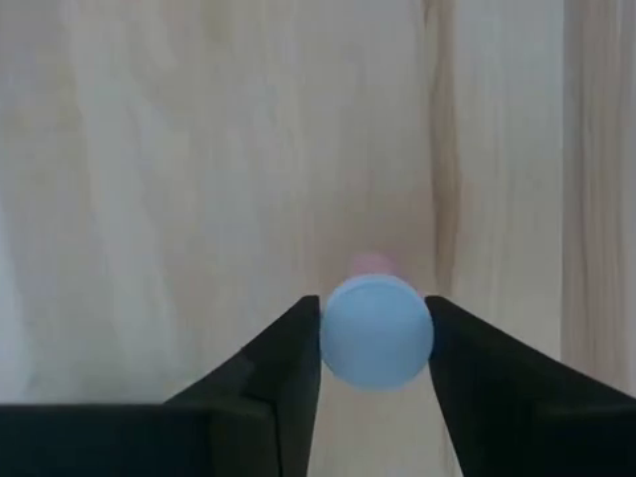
real distance the small pinkish white-capped pill bottle located at 374,329 to the spot at 146,88: 5 in
the small pinkish white-capped pill bottle located at 374,329 depth estimate: 4 in
est. distance the spot at 481,54 to the spot at 232,286: 5 in
the spot at 334,284 range from camera: 7 in
camera range to the spot at 351,243: 7 in
lens-to-spot at 252,292 distance: 7 in
nearer of the spot at 481,54 and the spot at 232,286: The spot at 481,54
the spot at 97,285 observed depth: 7 in
